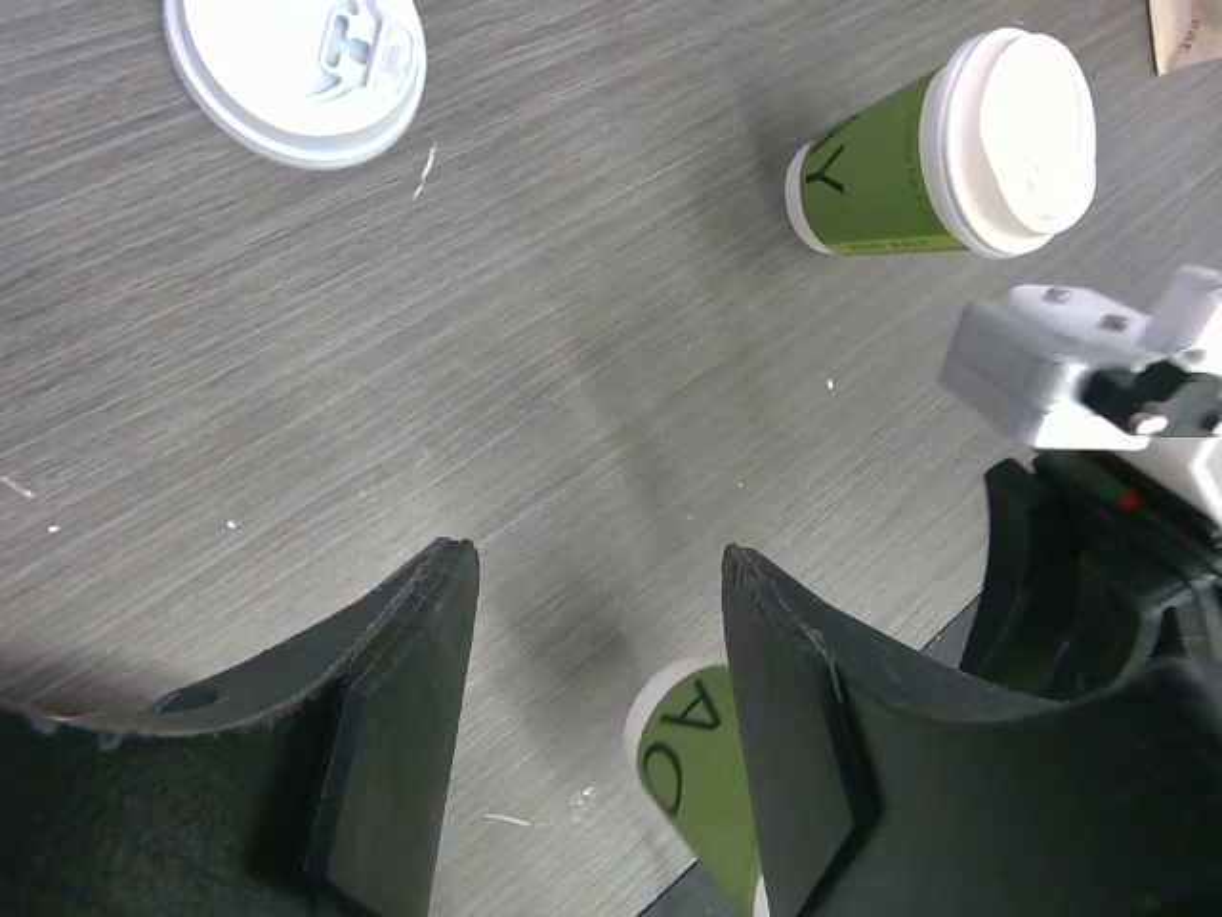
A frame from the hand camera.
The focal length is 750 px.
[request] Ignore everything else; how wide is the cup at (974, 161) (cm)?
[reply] 8.4 centimeters
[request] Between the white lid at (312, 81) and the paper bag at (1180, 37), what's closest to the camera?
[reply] The white lid
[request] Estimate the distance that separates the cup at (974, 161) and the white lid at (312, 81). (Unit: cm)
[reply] 24.9 centimeters
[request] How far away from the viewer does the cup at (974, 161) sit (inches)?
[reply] 11.3 inches
